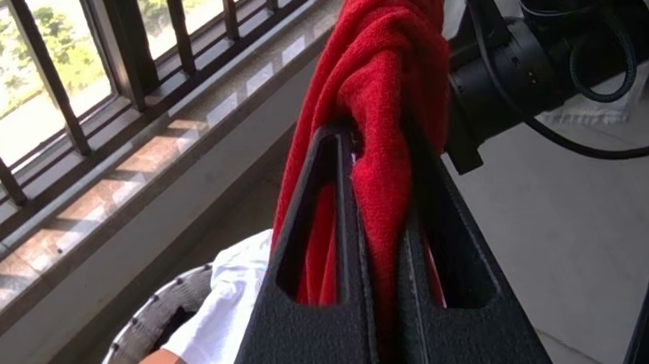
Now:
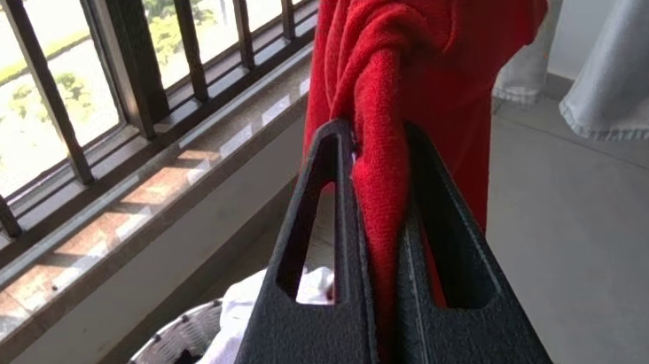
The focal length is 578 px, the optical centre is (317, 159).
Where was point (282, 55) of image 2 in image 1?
[266, 26]
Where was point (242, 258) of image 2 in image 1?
[227, 219]
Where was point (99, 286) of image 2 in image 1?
[99, 248]
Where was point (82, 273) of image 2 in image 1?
[83, 237]
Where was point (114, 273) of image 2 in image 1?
[112, 235]
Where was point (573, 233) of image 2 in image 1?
[533, 195]
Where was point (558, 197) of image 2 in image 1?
[521, 161]
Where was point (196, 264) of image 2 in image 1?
[186, 223]
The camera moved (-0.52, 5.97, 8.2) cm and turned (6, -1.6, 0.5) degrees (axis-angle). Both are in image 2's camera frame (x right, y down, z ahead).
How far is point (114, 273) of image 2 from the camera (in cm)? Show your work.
Same point in image 1: (112, 235)
Lens distortion: small
Without the rotation = (112, 235) rotated by (-6, 1.6, -0.5) degrees = (127, 298)
Disparity in y = 298 - 273 = 25 px
Pixels from centre = 298 - 159 = 139 px
Depth = (focal length × move down - pixels from centre × move ahead) / disparity = (578 × 5.97 - 139 × 8.2) / 25 = (3450.66 - 1139.8) / 25 = 2310.86 / 25 = 92.4 cm
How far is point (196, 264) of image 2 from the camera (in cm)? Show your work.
Same point in image 1: (186, 223)
Lens distortion: small
Without the rotation = (186, 223) rotated by (-6, 1.6, -0.5) degrees = (202, 286)
Disparity in y = 286 - 264 = 22 px
Pixels from centre = 286 - 159 = 127 px
Depth = (focal length × move down - pixels from centre × move ahead) / disparity = (578 × 5.97 - 127 × 8.2) / 22 = (3450.66 - 1041.4) / 22 = 2409.26 / 22 = 109.5 cm
